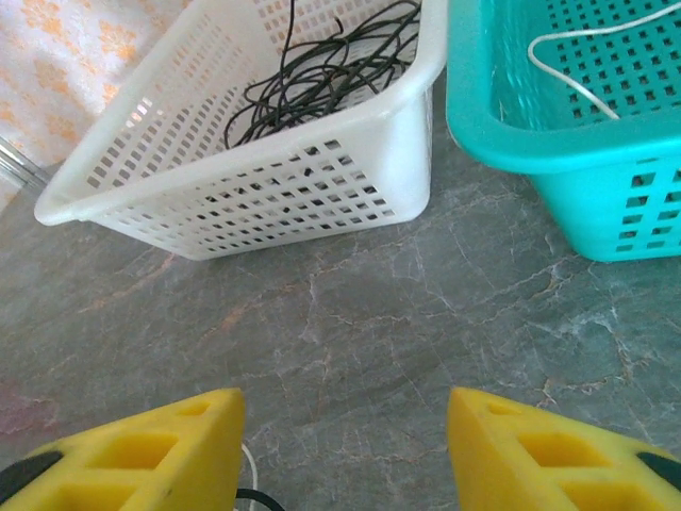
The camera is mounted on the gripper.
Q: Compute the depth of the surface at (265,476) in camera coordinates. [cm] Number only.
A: 20.2
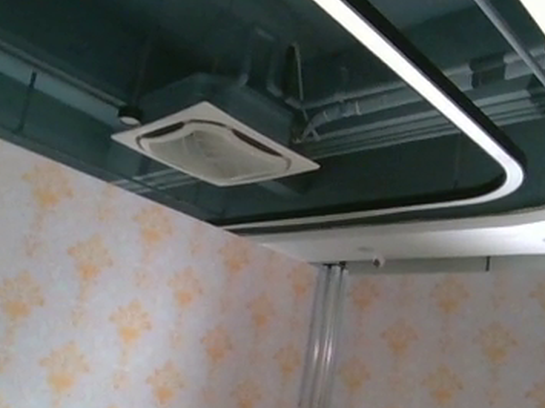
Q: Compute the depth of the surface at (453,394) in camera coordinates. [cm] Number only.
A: 79.2
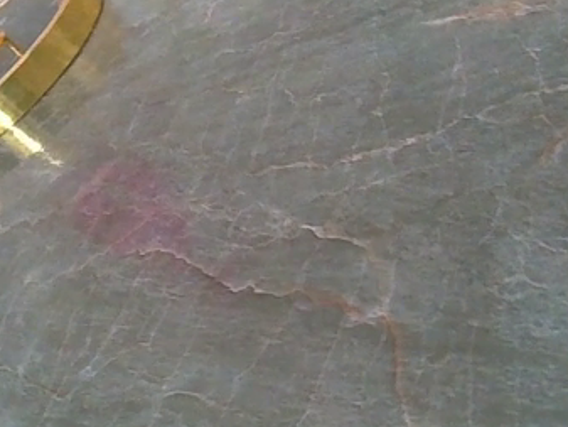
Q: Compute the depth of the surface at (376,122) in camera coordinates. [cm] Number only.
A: 19.2
